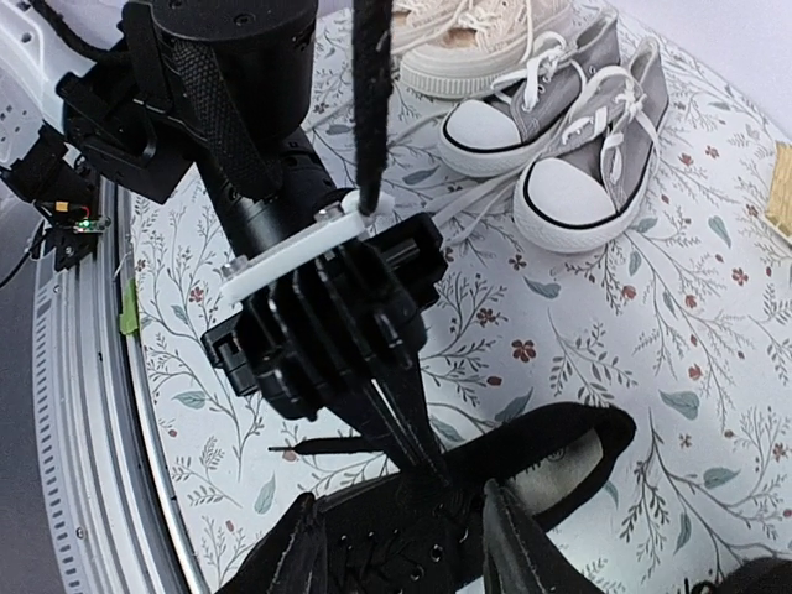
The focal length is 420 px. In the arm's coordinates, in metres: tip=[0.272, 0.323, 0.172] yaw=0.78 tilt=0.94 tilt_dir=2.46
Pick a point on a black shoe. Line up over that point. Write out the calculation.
Black shoe: at (402, 532)
Going straight down, the gripper lands at: (445, 503)
Offset right in the image ≈ -0.020 m
Offset up in the image ≈ -0.015 m
Image right, in the arm's axes = (cos(yaw), sin(yaw)) = (cos(0.78), sin(0.78)) = (0.711, 0.703)
Image up, in the arm's axes = (-sin(yaw), cos(yaw)) = (-0.703, 0.711)
Move = offset right × image right + offset up × image up = -0.020 × (0.711, 0.703) + (-0.015) × (-0.703, 0.711) = (-0.004, -0.025) m
Goal = tip + move = (0.272, 0.323) + (-0.004, -0.025) = (0.268, 0.298) m
Distance to move = √((-0.004)² + (-0.025)²) = 0.025 m
Already lined up (within 0.02 m)? 0.025 ≥ 0.02, so no
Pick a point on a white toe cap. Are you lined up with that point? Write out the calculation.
White toe cap: at (477, 126)
Going straight down, the gripper lands at: (445, 503)
Offset right in the image ≈ 0.049 m
Offset up in the image ≈ 0.268 m
Image right, in the arm's axes = (cos(yaw), sin(yaw)) = (cos(0.78), sin(0.78)) = (0.711, 0.703)
Image up, in the arm's axes = (-sin(yaw), cos(yaw)) = (-0.703, 0.711)
Move = offset right × image right + offset up × image up = 0.049 × (0.711, 0.703) + 0.268 × (-0.703, 0.711) = (-0.154, 0.225) m
Goal = tip + move = (0.272, 0.323) + (-0.154, 0.225) = (0.118, 0.548) m
Distance to move = √((-0.154)² + 0.225²) = 0.273 m
Lined up (within 0.02 m)? 0.273 ≥ 0.02, so no
